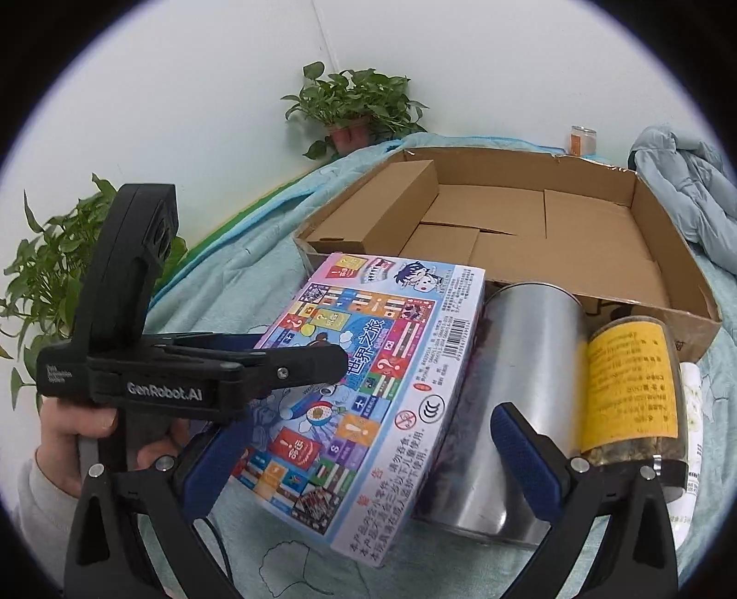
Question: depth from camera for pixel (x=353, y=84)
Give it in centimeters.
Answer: 64.0 centimeters or so.

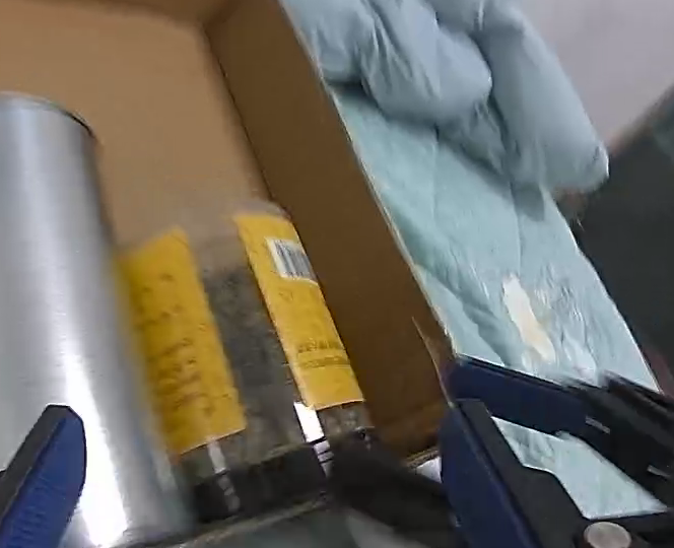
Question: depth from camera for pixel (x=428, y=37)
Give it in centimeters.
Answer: 48.6 centimeters or so.

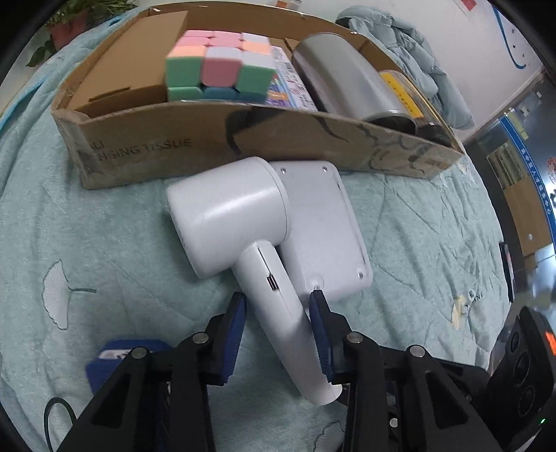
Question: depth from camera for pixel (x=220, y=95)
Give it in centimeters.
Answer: 8.9 centimeters or so.

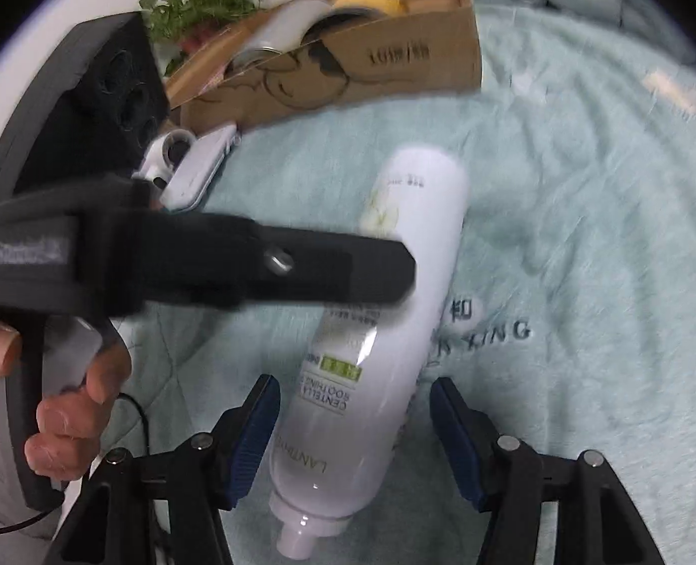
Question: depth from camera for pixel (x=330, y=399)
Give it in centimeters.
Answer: 8.7 centimeters or so.

